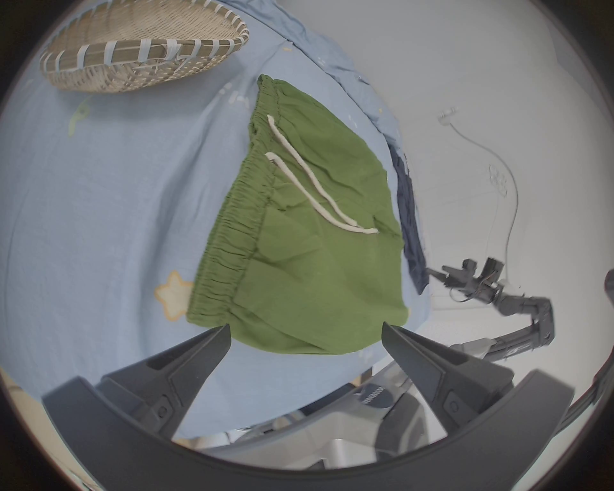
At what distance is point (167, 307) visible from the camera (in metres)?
0.100

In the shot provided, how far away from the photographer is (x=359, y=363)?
0.250 meters

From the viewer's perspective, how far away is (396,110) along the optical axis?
4.064ft

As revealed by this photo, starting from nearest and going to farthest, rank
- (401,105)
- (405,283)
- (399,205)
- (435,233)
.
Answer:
(405,283) < (399,205) < (435,233) < (401,105)

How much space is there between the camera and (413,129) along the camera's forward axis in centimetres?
102.8

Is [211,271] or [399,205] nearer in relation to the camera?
[211,271]

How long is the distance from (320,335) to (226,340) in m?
0.108

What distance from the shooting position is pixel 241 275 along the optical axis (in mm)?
119

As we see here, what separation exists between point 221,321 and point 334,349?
0.135 m

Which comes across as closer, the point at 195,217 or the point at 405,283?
the point at 195,217

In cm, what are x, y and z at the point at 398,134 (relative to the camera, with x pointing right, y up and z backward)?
(52.9, 64.4, -77.1)

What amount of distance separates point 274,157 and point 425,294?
2.820 ft

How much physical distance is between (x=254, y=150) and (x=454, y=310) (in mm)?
1070

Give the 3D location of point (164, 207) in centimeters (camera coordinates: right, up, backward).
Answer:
(-11.9, 3.2, -11.0)

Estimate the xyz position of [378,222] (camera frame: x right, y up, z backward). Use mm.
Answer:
(157, 52, -345)

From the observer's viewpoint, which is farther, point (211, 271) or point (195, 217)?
point (195, 217)

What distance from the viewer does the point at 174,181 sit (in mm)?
117

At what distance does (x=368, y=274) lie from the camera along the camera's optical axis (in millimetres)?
278

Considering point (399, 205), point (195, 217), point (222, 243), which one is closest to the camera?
point (222, 243)

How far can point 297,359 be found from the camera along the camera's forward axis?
0.169m

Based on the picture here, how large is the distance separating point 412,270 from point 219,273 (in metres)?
0.603

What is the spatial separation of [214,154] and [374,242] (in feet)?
0.921

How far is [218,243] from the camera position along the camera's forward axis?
10.5cm
